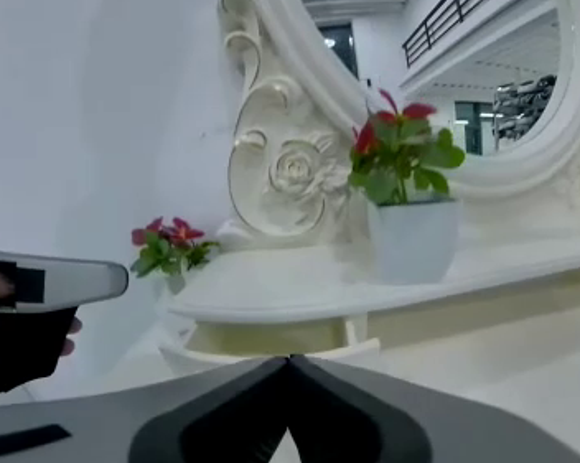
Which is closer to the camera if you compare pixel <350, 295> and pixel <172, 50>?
pixel <350, 295>
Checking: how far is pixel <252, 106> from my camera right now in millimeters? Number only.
260
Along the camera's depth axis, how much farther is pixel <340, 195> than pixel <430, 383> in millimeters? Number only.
91
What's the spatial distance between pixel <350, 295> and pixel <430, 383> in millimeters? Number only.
121
